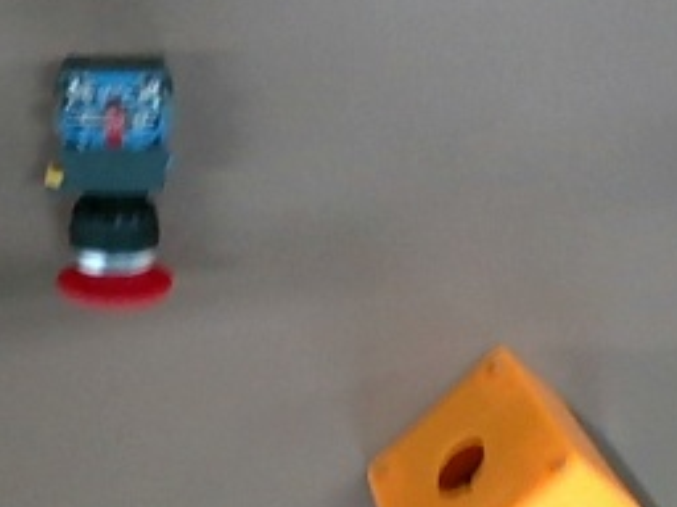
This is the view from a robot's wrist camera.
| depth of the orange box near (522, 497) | 325 mm |
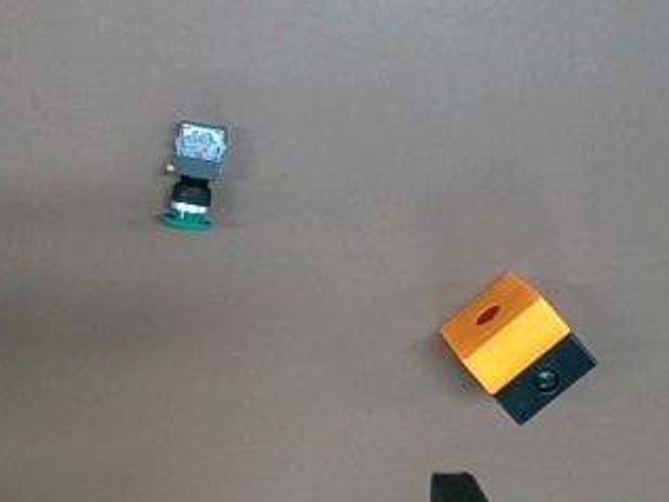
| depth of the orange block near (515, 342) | 589 mm |
